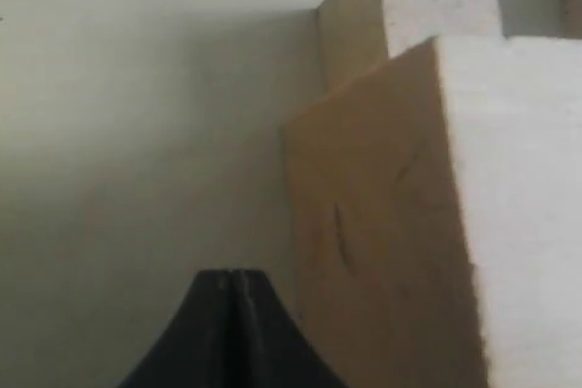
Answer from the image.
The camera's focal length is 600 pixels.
To center on the wood cube @ (457, 178), the arm must translate right.
Pointing the TCP at the wood cube @ (457, 178) means moving it in the image up.
